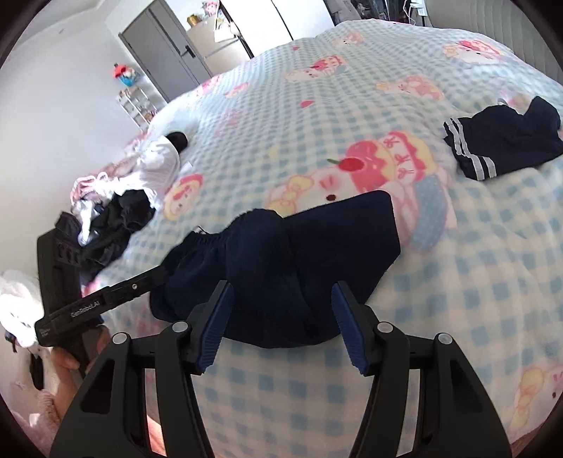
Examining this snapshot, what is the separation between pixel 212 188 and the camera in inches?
13.90

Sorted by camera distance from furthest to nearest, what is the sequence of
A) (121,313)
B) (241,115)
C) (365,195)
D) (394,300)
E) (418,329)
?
1. (241,115)
2. (121,313)
3. (365,195)
4. (394,300)
5. (418,329)

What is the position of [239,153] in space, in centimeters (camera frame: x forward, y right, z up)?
(39.2, -7.9, 14.6)

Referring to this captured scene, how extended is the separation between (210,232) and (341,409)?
0.249m

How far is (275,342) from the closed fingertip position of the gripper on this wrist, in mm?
51

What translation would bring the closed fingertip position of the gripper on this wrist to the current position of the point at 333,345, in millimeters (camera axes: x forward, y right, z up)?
(10, 37, -49)

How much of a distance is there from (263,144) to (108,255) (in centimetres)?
40.5

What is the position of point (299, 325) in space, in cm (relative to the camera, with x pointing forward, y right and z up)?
(13.8, 1.3, -6.6)

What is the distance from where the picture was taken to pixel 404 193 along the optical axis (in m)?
0.190

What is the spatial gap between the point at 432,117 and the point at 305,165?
0.237 metres

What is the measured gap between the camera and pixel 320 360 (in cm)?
13.6

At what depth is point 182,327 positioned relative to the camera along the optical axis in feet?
0.242

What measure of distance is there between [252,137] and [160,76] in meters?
2.961

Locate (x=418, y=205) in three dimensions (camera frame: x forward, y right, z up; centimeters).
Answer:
(17.1, 12.9, 2.2)

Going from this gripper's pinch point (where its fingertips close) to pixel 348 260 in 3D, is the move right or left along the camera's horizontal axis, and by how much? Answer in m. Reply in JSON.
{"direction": "right", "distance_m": 0.048}

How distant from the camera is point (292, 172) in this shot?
28.9 cm

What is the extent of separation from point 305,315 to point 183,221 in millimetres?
270

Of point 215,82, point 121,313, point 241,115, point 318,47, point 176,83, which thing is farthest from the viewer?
point 176,83

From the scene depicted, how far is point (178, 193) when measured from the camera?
40.0cm

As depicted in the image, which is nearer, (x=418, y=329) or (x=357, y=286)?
(x=418, y=329)

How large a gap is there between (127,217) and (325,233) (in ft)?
1.432

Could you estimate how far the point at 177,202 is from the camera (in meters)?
0.383

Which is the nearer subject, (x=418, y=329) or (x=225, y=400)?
(x=418, y=329)

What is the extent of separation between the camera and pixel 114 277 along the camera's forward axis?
0.301 m

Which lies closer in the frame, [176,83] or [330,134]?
[330,134]

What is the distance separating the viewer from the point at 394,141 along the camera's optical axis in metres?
0.246

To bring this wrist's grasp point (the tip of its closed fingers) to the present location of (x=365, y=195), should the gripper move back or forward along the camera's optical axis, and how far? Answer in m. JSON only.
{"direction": "forward", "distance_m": 0.037}
